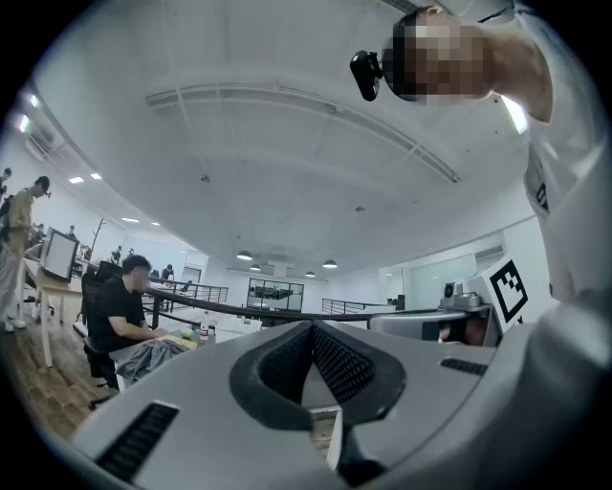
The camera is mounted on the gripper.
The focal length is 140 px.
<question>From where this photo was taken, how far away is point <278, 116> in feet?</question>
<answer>5.6 feet</answer>
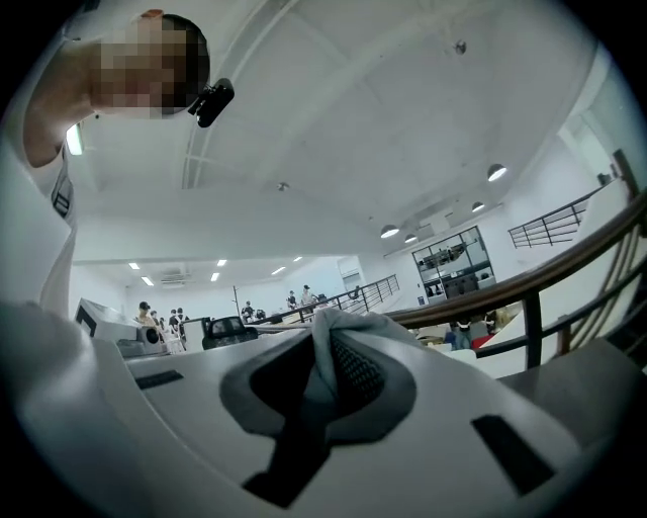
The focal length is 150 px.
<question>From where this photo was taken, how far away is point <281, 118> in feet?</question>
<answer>5.5 feet</answer>
